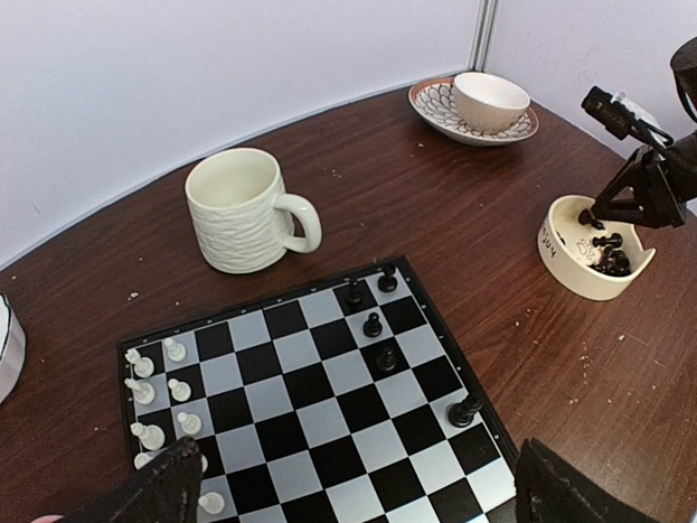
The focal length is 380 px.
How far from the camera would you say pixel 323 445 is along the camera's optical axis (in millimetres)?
246

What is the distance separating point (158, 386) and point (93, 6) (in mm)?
416

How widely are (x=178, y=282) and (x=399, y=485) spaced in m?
0.28

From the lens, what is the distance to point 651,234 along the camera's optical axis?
16.13 inches

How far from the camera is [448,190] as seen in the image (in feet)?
1.46

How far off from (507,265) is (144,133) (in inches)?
19.02

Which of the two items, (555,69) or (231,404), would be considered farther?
(555,69)

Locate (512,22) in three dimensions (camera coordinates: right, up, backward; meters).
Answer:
(0.343, 0.505, -0.634)

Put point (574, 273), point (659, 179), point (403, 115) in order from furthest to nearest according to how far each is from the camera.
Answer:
point (403, 115), point (574, 273), point (659, 179)

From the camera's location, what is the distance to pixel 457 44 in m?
0.69

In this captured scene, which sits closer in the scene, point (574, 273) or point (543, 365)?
point (543, 365)

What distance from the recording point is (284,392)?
0.27 metres

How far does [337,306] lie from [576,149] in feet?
1.63

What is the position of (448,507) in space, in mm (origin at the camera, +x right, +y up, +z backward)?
(68, -170, -216)

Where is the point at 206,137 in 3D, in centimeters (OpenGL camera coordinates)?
(-20.9, 18.3, -50.7)

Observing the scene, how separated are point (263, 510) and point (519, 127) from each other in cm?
58.5

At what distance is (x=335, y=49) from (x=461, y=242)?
379 millimetres

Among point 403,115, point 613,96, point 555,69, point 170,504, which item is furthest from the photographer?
point 555,69

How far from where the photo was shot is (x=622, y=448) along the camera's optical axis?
0.795 ft

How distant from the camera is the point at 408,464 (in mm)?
237

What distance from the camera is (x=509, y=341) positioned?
0.32 metres

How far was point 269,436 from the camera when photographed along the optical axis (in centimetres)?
25.0

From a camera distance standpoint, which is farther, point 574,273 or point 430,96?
point 430,96
